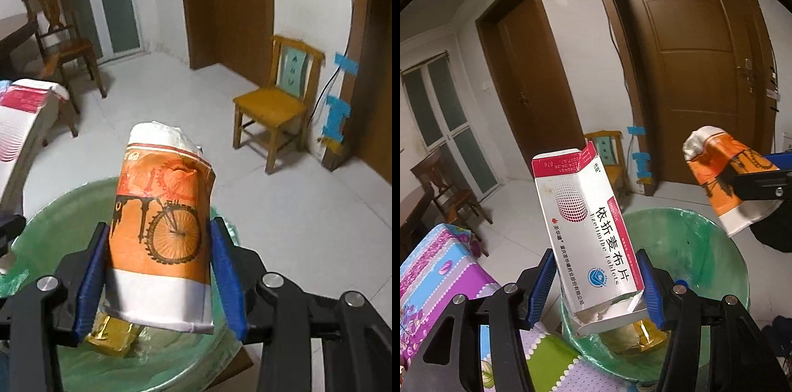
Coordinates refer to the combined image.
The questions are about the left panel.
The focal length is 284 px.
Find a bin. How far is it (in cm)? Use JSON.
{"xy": [204, 358], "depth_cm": 17.4}
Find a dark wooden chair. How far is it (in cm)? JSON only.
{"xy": [62, 40], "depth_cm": 207.6}
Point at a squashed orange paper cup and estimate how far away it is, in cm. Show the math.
Location: (164, 220)
Edges: (110, 226), (209, 228)
Apparent span = sqrt((209 - 110)^2 + (228 - 226)^2) = 99 px
Real span: about 4.0 cm
Distance from the camera = focal length * real span / apparent span = 284 * 4.0 / 99 = 11.5 cm
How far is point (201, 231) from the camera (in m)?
0.111
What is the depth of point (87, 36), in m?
2.321
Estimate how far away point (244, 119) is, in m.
1.408
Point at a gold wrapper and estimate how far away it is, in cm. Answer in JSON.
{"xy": [112, 335], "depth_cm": 24.6}
